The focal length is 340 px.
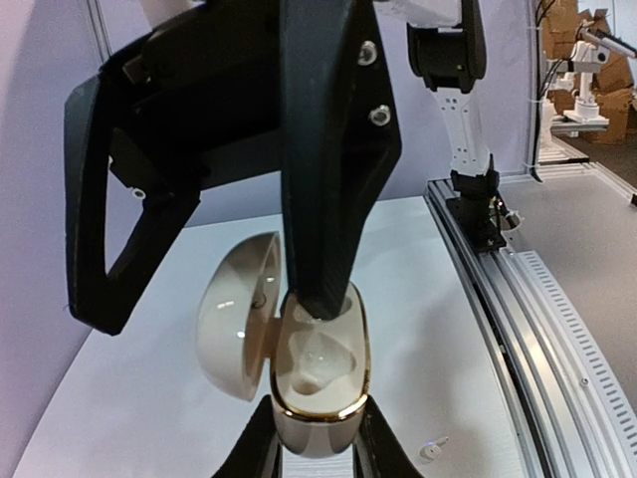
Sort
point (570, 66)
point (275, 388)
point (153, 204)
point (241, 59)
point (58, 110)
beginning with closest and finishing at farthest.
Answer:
point (275, 388)
point (241, 59)
point (153, 204)
point (58, 110)
point (570, 66)

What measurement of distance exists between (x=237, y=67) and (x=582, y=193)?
0.884 meters

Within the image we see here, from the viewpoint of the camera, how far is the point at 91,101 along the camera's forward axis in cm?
8.1

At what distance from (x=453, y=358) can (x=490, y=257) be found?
0.769 feet

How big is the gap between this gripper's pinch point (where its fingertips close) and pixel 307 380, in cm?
3.4

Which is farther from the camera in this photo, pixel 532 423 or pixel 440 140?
pixel 440 140

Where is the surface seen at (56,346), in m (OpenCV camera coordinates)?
(-0.476, 0.204, 0.475)

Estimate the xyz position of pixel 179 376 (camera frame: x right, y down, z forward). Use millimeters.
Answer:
(-203, 212, 451)

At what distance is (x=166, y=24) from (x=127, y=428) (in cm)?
49.5

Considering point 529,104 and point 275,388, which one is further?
point 529,104

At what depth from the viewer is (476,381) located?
362 millimetres

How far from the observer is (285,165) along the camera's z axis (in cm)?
6.1

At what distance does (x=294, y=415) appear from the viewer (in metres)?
0.063

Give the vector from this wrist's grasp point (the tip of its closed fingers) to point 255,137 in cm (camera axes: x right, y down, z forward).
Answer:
(-2.2, -8.7, 2.4)

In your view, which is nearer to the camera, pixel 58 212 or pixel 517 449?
pixel 517 449

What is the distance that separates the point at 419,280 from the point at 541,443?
12.75 inches

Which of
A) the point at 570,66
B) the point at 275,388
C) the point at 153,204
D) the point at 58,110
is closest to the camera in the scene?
the point at 275,388

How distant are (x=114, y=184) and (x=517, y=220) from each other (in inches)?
36.10

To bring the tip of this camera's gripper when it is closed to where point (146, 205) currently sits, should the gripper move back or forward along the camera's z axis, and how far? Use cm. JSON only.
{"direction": "forward", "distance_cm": 2.5}

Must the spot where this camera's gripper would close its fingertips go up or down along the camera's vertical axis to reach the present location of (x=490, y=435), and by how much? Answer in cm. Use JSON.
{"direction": "down", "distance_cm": 17.0}

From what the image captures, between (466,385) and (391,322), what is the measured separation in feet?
0.492

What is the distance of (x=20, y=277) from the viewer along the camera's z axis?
42.2cm

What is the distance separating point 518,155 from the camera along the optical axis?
765 mm

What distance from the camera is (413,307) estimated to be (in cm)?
49.5

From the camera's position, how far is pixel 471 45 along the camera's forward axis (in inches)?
12.90

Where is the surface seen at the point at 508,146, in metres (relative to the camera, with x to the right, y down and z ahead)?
(0.494, -0.226, 0.755)

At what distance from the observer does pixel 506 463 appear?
0.264m
